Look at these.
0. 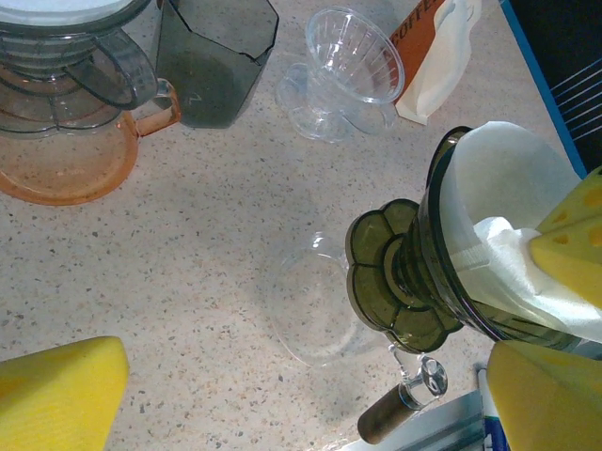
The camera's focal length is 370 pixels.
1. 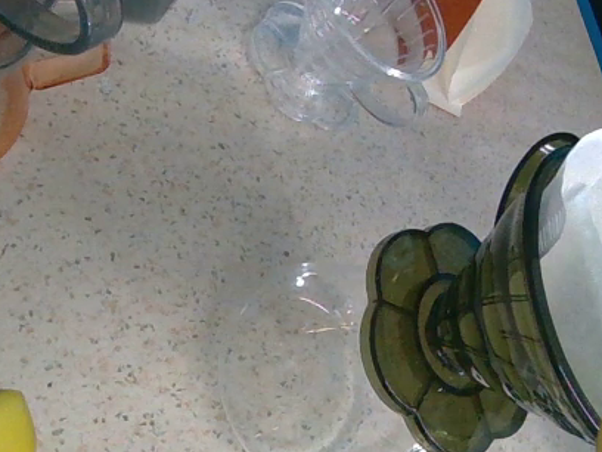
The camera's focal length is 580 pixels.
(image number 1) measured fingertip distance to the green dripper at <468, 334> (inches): 4.7
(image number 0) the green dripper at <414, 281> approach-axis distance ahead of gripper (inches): 3.7
